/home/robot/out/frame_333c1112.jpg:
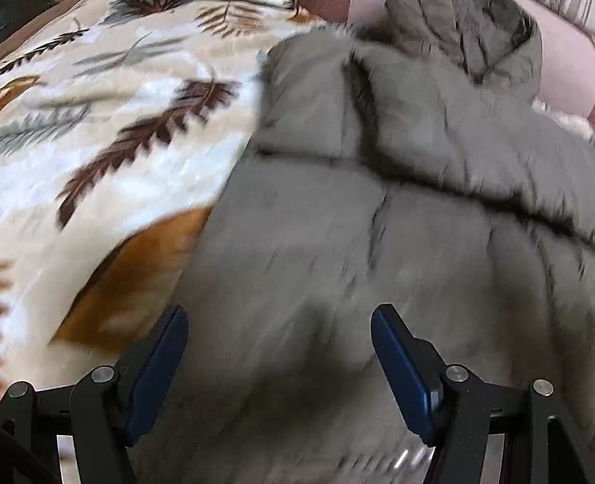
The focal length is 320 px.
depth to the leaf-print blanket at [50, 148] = 9 inches
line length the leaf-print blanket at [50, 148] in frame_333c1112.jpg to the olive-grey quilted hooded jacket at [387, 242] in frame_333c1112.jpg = 12 inches
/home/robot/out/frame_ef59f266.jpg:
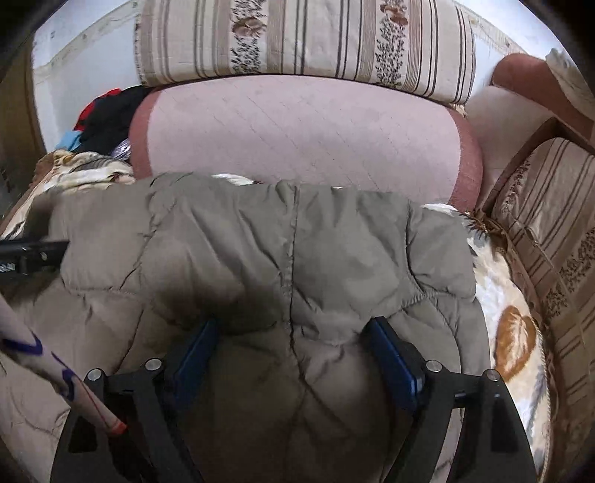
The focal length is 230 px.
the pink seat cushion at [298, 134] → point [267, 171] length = 3 inches
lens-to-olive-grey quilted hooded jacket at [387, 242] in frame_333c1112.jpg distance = 7 inches
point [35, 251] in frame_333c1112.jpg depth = 7 inches
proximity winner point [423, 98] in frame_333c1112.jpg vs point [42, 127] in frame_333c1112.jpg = Point [423, 98] in frame_333c1112.jpg
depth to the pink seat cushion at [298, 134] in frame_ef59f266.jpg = 14 inches
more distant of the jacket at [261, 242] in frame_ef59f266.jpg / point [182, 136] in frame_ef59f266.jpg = Point [182, 136] in frame_ef59f266.jpg
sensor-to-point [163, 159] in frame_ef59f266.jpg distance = 15 inches
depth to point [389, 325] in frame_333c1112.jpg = 4 inches
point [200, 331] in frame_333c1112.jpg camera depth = 6 inches
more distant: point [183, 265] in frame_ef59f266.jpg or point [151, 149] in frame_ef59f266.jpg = Point [151, 149] in frame_ef59f266.jpg
